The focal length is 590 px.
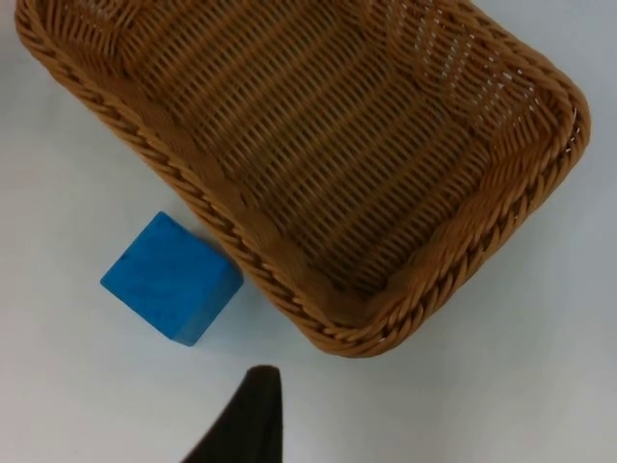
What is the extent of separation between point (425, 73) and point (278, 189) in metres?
0.115

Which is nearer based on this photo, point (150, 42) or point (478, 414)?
point (478, 414)

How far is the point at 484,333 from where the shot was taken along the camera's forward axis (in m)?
0.338

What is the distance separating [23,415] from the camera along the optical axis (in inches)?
13.29

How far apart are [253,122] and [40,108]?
5.57 inches

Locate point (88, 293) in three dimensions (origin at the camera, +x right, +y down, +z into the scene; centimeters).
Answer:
(-13.1, 2.7, 35.3)

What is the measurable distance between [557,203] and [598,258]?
0.129ft

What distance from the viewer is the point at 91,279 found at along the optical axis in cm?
35.5

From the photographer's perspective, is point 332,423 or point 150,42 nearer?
point 332,423

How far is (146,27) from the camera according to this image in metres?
0.378

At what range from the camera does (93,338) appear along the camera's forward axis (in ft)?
1.136

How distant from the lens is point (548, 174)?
295mm

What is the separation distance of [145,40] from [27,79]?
0.084 metres

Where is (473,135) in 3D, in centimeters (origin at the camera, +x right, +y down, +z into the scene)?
(10.1, -6.8, 35.8)

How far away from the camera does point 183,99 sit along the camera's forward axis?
0.366 m

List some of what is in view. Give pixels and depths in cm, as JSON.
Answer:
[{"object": "blue cube", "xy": [172, 278], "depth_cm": 30.3}]

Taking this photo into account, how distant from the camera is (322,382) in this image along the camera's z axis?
0.335 metres
